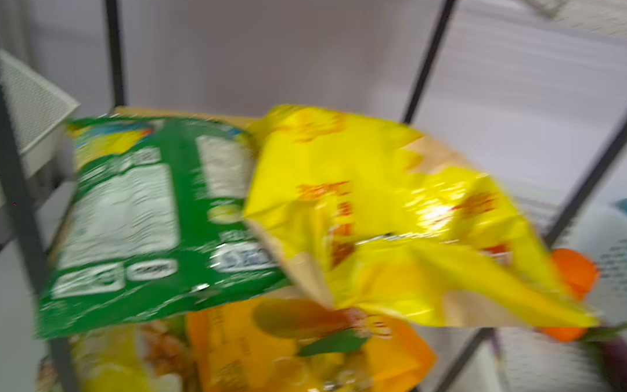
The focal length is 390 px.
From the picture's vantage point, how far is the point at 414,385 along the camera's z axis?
1.114ft

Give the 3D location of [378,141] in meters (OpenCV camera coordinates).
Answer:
(0.037, -0.029, 0.231)

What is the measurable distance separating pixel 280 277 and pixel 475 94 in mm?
386

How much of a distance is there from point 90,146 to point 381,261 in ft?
0.64

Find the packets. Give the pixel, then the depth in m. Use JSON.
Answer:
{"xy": [375, 212], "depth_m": 0.221}

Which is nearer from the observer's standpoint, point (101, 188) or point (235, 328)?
point (101, 188)

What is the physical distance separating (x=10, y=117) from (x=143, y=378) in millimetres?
204

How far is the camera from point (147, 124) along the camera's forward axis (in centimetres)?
26.3

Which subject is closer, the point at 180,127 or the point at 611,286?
the point at 180,127

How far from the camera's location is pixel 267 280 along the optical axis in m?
0.21

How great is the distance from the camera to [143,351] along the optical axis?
11.54 inches

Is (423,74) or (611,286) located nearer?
(423,74)

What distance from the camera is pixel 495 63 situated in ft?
1.55

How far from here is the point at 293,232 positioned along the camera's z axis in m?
0.19

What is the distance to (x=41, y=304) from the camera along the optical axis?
170 millimetres

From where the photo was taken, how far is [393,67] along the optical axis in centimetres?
47.7

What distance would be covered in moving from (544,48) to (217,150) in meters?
0.41

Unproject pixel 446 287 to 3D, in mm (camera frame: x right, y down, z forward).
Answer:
(62, 41, 188)
